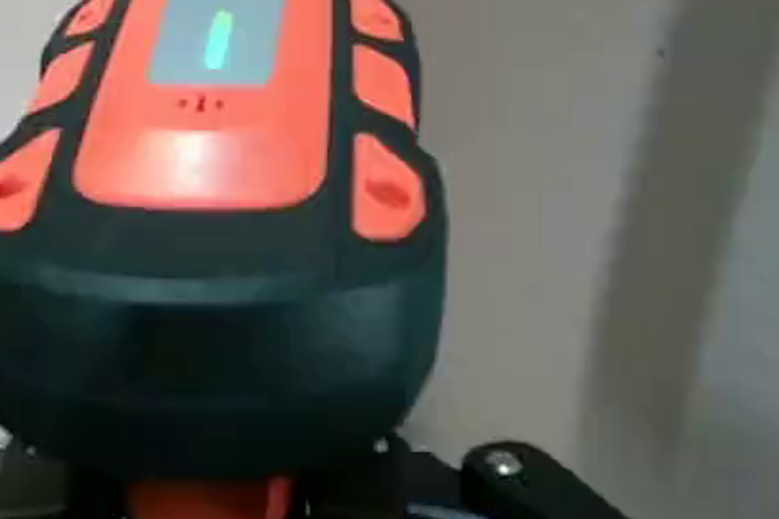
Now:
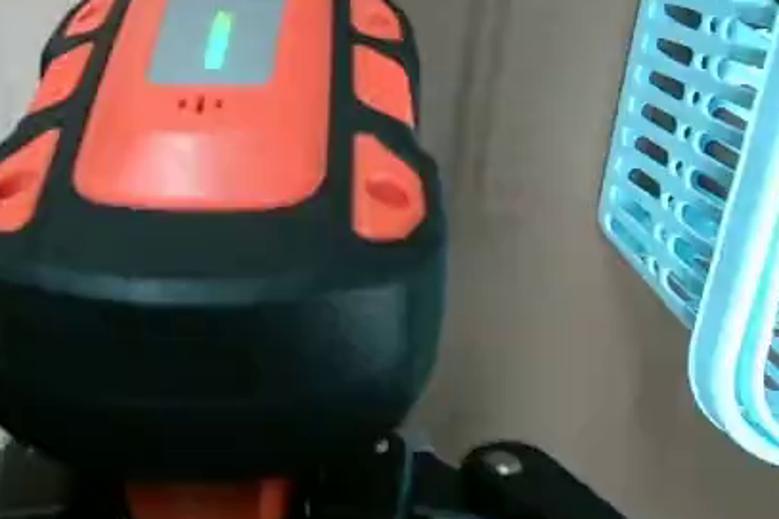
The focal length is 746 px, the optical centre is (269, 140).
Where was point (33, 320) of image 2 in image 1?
on the gripper
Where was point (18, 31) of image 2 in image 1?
hidden
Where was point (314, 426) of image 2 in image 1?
on the gripper
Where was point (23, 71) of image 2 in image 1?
hidden
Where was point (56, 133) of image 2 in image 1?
on the gripper
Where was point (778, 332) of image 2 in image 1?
out of view
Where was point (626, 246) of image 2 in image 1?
out of view
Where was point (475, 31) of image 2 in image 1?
out of view
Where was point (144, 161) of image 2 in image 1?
moved
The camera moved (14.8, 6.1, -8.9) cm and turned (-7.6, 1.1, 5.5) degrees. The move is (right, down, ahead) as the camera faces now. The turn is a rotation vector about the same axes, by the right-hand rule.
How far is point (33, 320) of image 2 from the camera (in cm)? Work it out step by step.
Same point in image 1: it moves with the camera, so can't triangulate
Depth ≈ 7.3 cm
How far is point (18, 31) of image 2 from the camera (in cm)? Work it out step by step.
Same point in image 1: hidden, so can't triangulate
Depth ≈ 43.3 cm
